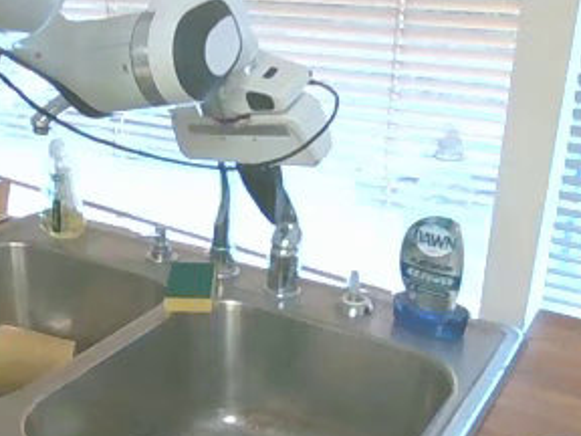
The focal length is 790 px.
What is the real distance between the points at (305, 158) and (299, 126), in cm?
4.5
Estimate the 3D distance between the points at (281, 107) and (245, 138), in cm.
8.8
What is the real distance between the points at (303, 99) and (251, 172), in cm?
12.7
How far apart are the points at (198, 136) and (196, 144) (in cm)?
1.4
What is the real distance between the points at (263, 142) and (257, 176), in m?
0.065
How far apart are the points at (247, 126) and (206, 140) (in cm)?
6.7
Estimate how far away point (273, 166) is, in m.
0.908
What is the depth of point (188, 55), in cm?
71.8
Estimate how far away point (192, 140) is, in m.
0.944
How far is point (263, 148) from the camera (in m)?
0.884
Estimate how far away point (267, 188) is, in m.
0.936
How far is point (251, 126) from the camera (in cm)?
87.6
